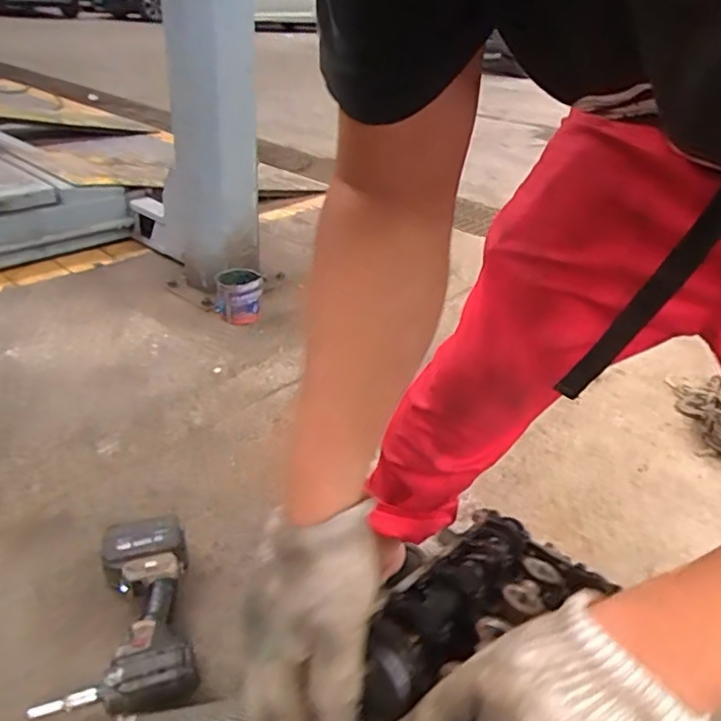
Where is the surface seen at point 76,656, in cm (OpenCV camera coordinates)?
(-41.7, 43.4, 84.8)

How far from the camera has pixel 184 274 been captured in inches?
67.75

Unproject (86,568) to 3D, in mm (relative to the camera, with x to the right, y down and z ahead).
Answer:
(-448, 339, 941)

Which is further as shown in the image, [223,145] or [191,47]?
[223,145]

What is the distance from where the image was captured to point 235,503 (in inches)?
42.87

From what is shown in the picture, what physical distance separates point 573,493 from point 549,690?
942mm

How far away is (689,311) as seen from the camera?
51.0cm

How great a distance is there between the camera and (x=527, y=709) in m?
0.270

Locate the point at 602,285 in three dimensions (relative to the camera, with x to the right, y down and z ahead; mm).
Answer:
(220, -68, 512)

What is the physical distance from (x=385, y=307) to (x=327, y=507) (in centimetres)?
13.0

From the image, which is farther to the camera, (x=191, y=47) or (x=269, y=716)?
(x=191, y=47)

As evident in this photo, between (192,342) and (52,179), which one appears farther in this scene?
(52,179)

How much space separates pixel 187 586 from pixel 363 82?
2.801 feet

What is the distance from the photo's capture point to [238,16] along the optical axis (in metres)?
1.330

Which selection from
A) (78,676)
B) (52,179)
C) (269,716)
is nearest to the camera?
(269,716)

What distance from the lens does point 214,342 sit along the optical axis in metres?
1.472

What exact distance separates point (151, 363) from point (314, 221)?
3.325 ft

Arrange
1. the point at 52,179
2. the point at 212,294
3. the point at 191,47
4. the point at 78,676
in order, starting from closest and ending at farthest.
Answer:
the point at 78,676 → the point at 191,47 → the point at 212,294 → the point at 52,179

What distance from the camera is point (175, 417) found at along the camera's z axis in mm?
1244

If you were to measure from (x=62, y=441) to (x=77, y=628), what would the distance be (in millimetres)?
399

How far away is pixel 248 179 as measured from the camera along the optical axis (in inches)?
61.13

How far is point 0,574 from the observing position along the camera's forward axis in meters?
0.945

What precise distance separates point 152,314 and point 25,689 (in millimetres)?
958
